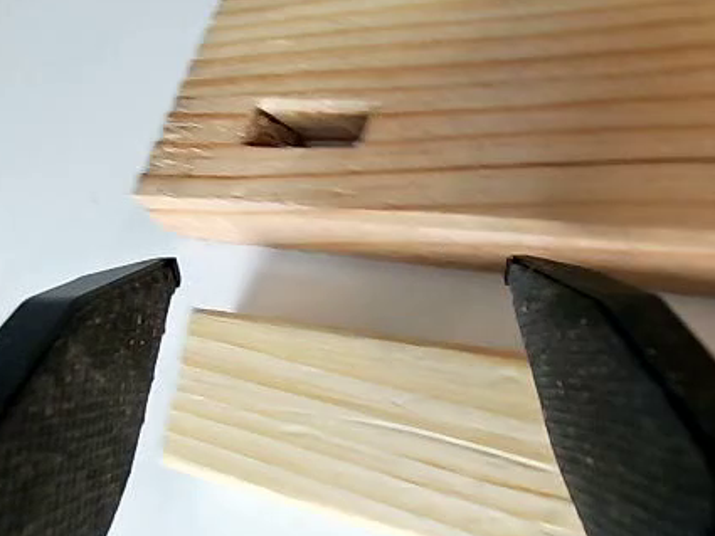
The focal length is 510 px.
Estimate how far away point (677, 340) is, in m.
0.06
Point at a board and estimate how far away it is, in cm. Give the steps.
Pixel: (418, 441)
Endpoints: (377, 525), (431, 346)
Span in pixels = √((431 − 377)² + (525 − 346)²) = 187 px
True span ≈ 4.0 cm
Depth = focal length × true span ÷ span in pixels = 510 × 4.0 ÷ 187 = 10.9 cm
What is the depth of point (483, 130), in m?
0.12
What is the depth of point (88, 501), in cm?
6.8
